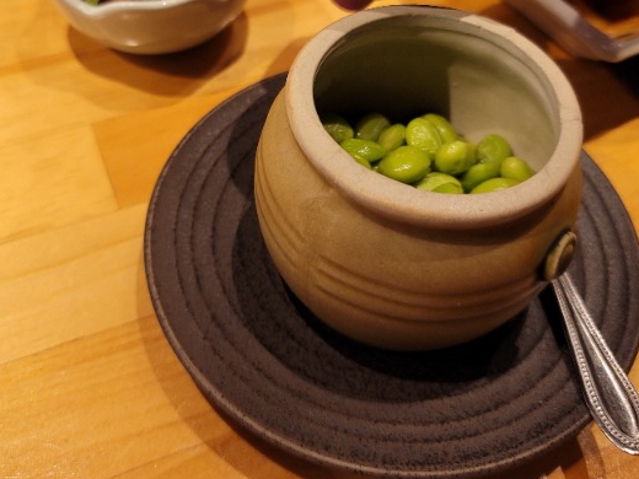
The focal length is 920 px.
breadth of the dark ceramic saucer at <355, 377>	5.5 inches.
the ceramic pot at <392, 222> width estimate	3.7 inches.
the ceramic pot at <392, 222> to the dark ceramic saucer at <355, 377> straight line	2.5 inches.
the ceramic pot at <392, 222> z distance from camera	9.4 inches.
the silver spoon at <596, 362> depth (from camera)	10.8 inches.
